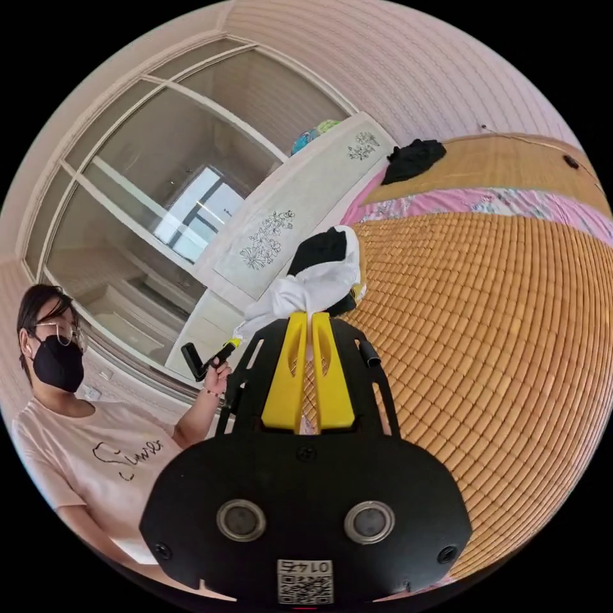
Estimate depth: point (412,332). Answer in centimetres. ~42.3 cm
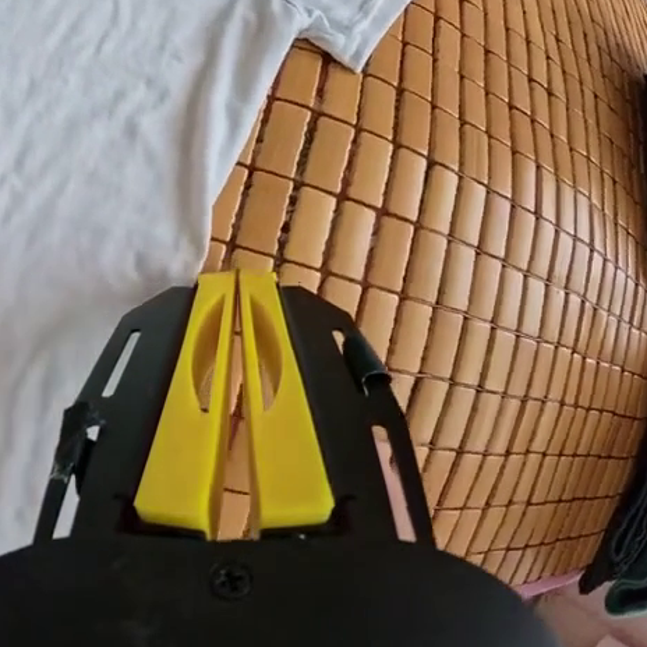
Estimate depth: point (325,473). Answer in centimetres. ~6.9 cm
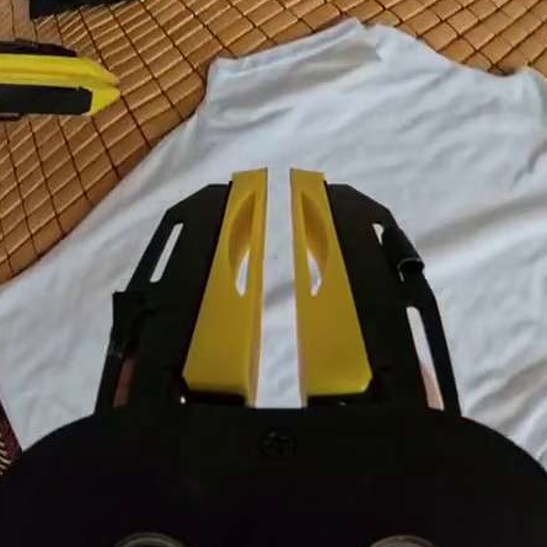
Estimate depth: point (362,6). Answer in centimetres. ~29.9 cm
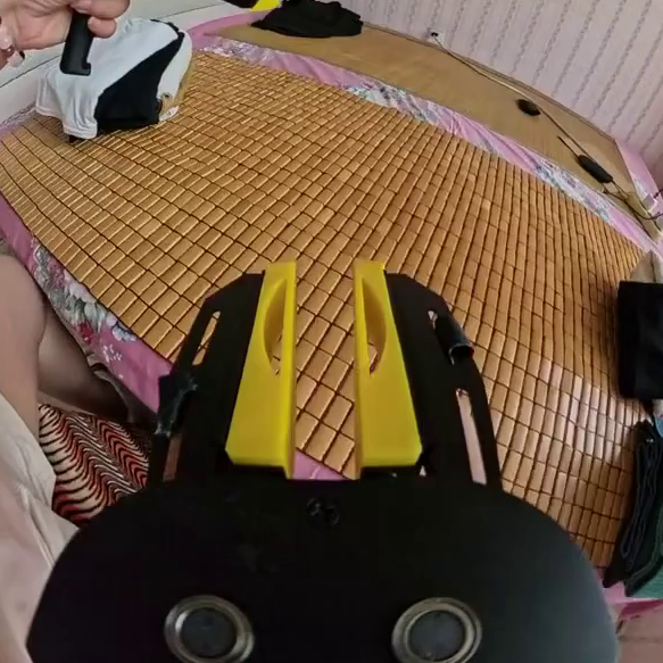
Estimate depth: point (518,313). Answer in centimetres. ~53.9 cm
